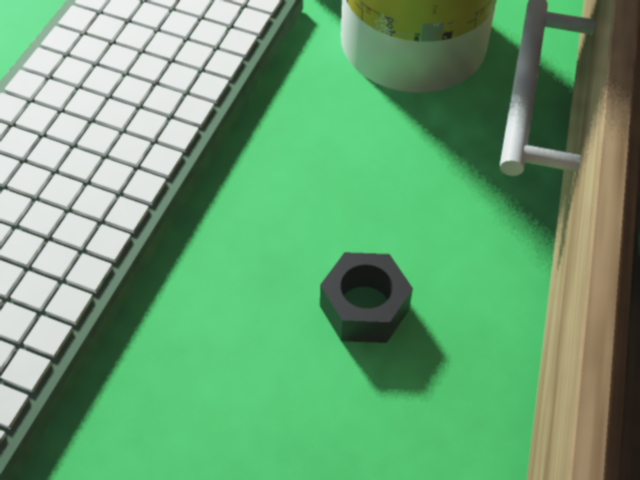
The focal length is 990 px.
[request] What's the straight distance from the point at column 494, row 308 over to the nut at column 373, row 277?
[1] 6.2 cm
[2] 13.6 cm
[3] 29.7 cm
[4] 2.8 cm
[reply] [1] 6.2 cm
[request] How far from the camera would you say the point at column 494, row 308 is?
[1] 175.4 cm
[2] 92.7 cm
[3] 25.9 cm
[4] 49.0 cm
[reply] [4] 49.0 cm
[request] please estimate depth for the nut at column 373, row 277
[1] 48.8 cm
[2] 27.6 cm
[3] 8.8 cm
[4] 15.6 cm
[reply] [1] 48.8 cm
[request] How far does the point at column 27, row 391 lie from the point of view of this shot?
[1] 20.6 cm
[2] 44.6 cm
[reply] [2] 44.6 cm
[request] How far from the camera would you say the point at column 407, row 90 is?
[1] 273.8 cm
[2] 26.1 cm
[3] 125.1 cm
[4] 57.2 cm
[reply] [4] 57.2 cm
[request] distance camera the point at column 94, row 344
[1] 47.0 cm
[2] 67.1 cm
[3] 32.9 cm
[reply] [1] 47.0 cm
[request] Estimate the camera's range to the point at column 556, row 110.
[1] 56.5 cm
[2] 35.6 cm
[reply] [1] 56.5 cm
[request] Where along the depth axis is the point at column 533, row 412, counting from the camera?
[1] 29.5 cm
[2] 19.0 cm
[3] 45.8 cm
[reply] [3] 45.8 cm
